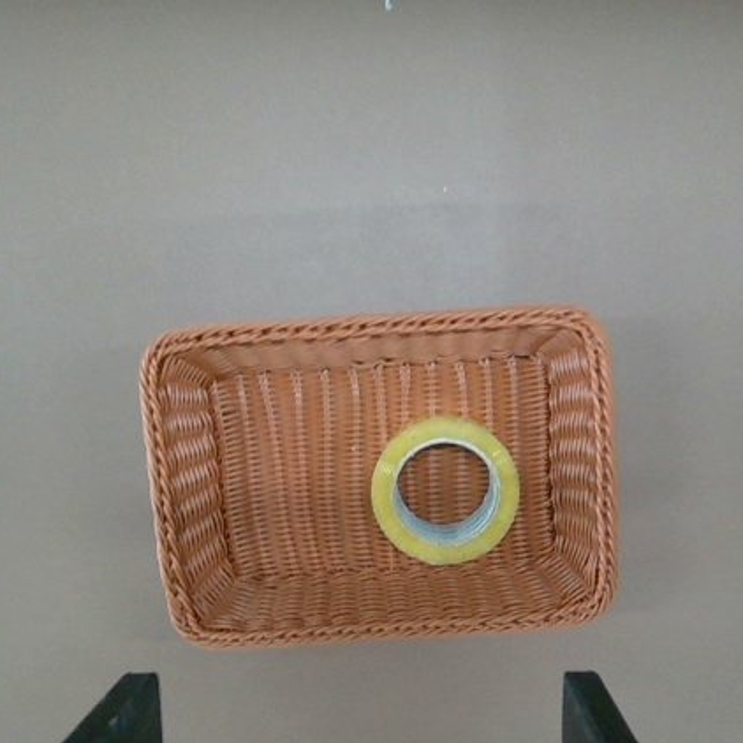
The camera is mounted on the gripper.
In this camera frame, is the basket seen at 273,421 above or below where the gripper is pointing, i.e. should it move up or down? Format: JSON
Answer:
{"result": "up"}
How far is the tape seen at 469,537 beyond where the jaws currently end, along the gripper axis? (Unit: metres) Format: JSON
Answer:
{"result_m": 0.346}
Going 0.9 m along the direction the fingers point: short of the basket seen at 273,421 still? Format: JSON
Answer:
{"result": false}
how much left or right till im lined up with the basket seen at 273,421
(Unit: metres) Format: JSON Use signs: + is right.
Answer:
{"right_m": -0.098}
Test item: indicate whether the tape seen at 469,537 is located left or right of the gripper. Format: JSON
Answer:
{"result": "right"}
